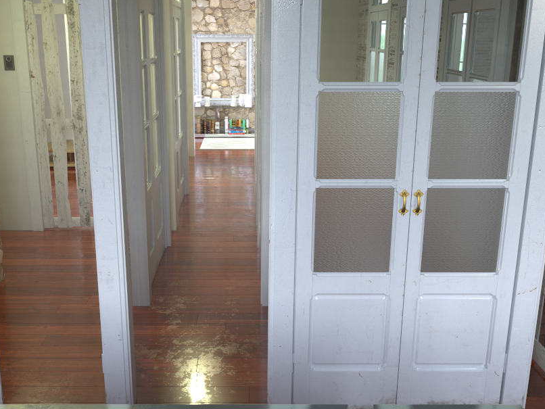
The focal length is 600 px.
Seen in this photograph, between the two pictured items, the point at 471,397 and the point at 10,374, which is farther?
the point at 10,374

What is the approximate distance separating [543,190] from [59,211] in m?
4.34

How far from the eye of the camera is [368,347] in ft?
9.67

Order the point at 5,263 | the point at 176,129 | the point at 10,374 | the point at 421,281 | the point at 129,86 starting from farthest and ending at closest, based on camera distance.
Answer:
the point at 176,129
the point at 5,263
the point at 129,86
the point at 10,374
the point at 421,281

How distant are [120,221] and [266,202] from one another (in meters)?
1.40

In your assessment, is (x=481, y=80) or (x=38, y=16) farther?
(x=38, y=16)

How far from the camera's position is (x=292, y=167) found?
2660 mm

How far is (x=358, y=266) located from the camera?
283 centimetres

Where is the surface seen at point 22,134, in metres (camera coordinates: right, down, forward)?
(-2.29, -0.64, 5.37)

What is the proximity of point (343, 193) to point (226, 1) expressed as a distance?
28.0 feet

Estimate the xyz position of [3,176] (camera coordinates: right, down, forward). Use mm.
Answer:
(-2505, -264, 5468)

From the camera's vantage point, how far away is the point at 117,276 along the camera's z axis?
2.77 metres

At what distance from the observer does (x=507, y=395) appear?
303 centimetres

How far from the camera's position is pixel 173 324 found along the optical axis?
3859 mm

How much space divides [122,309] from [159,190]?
2246 mm

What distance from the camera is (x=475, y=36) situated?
256 cm

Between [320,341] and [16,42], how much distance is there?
3914mm

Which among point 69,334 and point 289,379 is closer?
point 289,379

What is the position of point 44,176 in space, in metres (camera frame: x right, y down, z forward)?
(-2.14, -0.27, 5.51)

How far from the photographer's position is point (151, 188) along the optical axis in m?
4.41

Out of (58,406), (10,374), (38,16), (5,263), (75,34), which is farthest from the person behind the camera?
(38,16)

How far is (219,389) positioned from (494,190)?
1707 mm

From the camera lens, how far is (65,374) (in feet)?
10.7
